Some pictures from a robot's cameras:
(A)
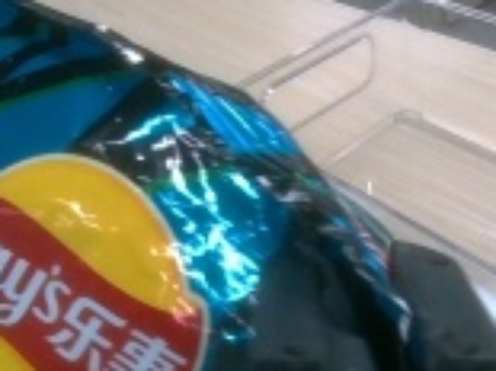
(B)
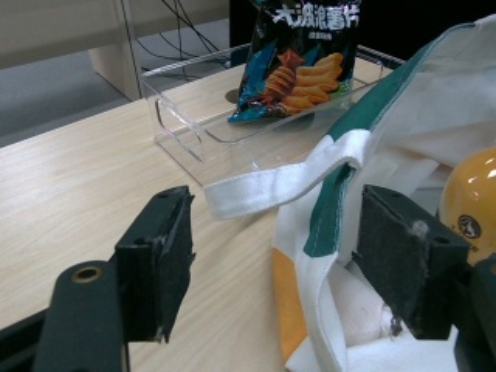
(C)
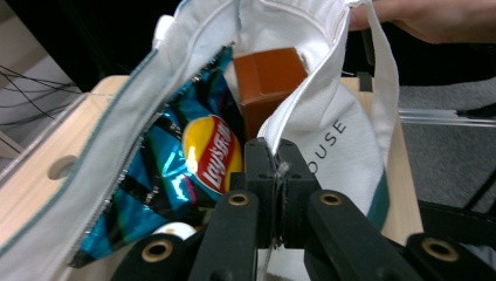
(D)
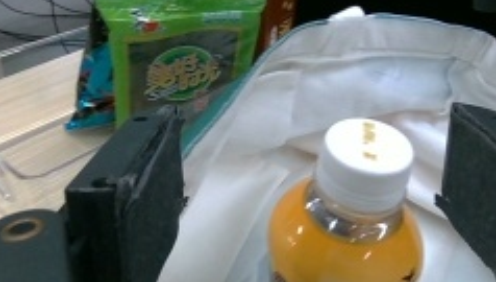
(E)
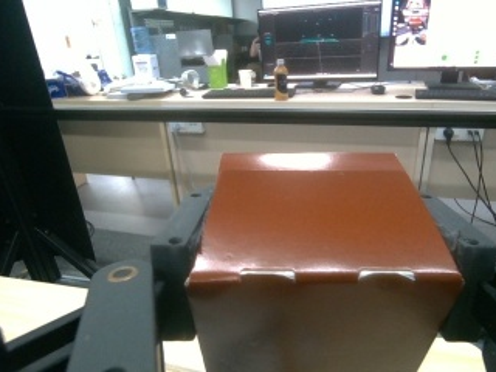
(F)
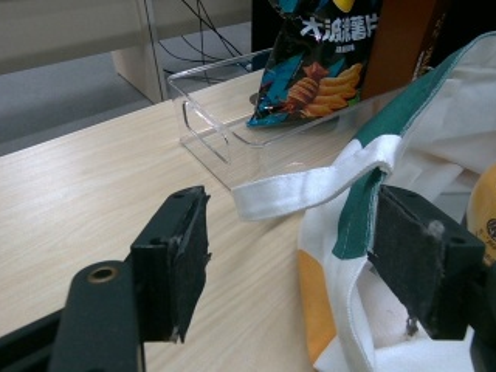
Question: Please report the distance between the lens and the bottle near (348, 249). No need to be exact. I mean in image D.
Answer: 15 cm

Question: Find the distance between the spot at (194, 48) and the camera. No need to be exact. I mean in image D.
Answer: 33 cm

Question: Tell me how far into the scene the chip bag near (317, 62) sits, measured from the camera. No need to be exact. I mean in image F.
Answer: 34 cm

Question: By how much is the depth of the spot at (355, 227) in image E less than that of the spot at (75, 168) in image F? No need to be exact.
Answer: 29 cm

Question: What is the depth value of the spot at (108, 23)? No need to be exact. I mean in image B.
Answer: 141 cm

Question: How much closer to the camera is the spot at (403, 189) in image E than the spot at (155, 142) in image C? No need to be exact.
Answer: 8 cm

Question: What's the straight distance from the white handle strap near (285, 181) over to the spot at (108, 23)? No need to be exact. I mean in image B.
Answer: 153 cm

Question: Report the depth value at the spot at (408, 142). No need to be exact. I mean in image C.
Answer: 116 cm

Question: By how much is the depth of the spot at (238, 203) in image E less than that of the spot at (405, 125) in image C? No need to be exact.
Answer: 115 cm

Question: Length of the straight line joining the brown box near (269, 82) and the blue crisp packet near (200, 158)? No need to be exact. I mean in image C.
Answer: 7 cm

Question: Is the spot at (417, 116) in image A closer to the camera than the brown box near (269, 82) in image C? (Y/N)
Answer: N

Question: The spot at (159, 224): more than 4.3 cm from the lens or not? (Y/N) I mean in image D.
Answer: Y

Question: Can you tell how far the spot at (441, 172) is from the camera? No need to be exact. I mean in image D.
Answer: 32 cm

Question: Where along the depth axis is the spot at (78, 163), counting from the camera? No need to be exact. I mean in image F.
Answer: 37 cm

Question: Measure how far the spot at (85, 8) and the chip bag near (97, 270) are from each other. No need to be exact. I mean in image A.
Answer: 55 cm

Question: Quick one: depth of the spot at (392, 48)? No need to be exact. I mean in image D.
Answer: 31 cm

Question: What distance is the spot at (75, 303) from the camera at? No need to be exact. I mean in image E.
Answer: 54 cm

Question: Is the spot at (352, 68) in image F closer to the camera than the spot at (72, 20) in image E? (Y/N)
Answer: Y

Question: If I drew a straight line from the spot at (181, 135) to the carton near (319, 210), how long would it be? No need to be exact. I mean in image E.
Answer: 161 cm

